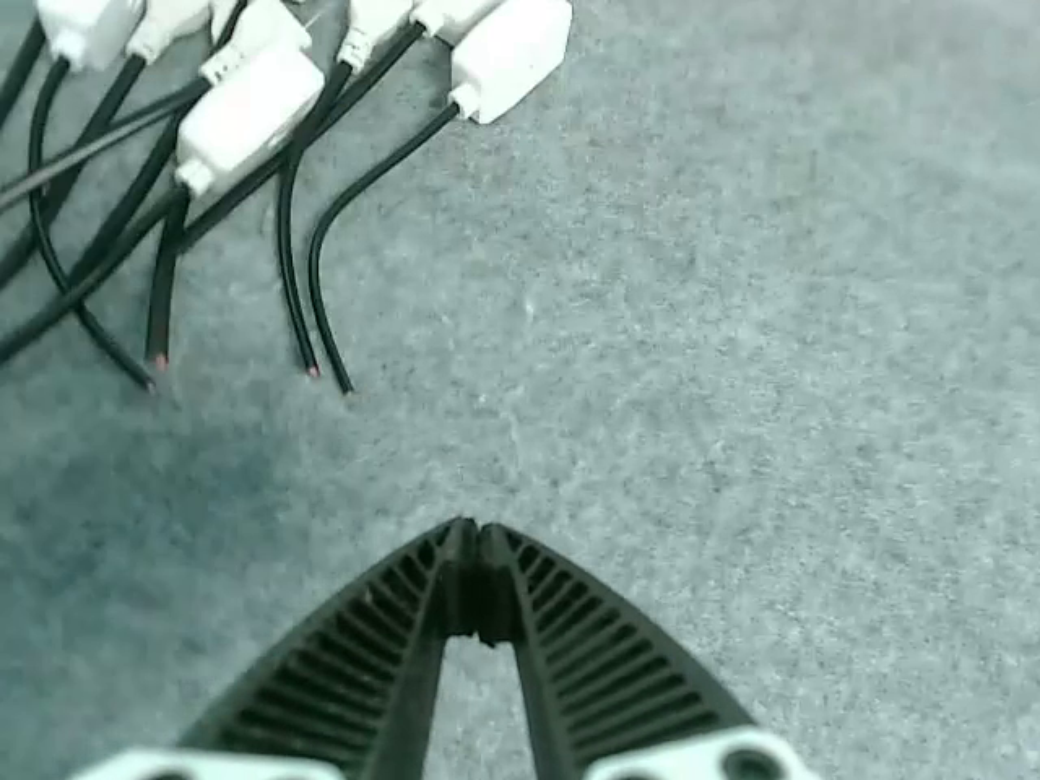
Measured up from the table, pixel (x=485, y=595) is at 10 centimeters.
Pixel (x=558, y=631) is 12 centimeters above the table.
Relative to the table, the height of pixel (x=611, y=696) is 13 centimeters.
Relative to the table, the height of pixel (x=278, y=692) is 13 centimeters.
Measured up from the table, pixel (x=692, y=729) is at 14 centimeters.
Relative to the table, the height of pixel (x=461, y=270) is 0 centimeters.
